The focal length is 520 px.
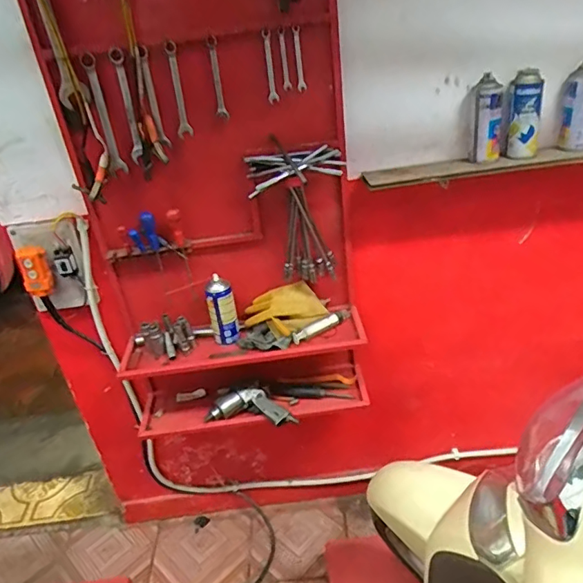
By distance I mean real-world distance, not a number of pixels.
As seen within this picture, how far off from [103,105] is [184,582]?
54.68 inches

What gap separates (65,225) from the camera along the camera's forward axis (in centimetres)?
124.3

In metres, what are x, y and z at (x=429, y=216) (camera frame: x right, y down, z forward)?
(0.351, -0.190, 1.313)

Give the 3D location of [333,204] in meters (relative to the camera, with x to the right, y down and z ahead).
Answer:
(0.099, -0.202, 1.207)

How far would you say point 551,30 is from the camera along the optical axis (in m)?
1.096

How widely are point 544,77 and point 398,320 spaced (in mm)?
694

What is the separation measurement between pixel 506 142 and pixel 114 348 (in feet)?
3.693

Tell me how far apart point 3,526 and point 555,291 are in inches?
81.95

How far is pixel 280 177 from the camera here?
3.585ft

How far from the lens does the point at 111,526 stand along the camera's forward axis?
179.7 centimetres

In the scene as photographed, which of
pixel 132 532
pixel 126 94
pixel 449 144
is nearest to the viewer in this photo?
pixel 126 94

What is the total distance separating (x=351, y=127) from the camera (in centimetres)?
113.5

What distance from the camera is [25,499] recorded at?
1.985 metres

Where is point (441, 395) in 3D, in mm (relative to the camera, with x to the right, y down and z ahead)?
(461, 320, 1597)

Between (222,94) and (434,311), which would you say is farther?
(434,311)

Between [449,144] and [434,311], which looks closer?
[449,144]

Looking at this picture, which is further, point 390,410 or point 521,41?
point 390,410

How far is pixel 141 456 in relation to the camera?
1.661m

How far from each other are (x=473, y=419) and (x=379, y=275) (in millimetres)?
607

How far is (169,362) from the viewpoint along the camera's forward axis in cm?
131.7

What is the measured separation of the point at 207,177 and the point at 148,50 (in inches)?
11.02

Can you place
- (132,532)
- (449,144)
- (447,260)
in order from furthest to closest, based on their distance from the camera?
(132,532) → (447,260) → (449,144)

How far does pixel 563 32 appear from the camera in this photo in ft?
3.588
